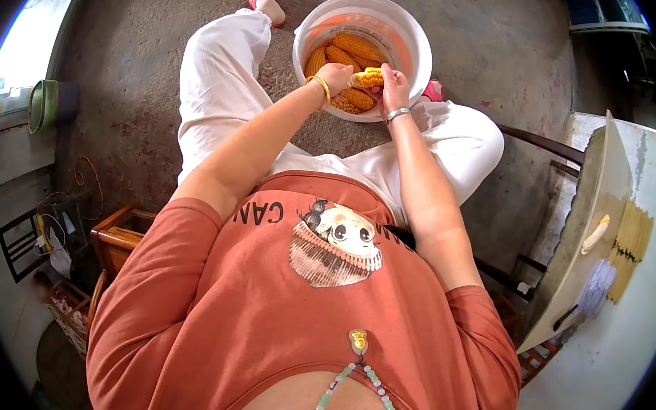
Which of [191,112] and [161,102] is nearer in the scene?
[191,112]

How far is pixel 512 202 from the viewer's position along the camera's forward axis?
102.8 cm

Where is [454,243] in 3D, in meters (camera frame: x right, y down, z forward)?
(0.187, 0.058, 0.309)

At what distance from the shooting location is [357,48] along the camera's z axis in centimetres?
58.2

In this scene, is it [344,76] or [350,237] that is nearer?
[350,237]

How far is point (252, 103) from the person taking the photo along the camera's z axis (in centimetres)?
39.6

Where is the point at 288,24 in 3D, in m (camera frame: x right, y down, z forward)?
(-0.143, -0.633, 0.640)

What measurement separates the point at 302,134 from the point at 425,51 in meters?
0.505

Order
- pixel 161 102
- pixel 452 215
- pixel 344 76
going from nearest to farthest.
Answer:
pixel 452 215 < pixel 344 76 < pixel 161 102

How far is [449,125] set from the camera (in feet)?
1.367

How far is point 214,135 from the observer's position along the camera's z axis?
363mm

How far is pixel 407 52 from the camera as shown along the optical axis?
503mm

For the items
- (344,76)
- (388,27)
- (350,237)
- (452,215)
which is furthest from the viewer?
(388,27)

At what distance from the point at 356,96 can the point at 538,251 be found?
5.218ft

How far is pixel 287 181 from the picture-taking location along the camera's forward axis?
12.62 inches

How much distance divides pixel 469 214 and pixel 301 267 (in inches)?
43.96

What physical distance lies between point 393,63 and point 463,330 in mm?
699

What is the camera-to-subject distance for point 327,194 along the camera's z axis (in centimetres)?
32.1

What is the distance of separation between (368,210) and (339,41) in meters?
0.536

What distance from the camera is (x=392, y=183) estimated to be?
0.428 meters

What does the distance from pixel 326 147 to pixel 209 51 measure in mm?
555

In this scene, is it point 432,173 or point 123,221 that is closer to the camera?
point 432,173

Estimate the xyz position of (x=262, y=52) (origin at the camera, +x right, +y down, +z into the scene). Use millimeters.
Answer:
(-180, -410, 520)
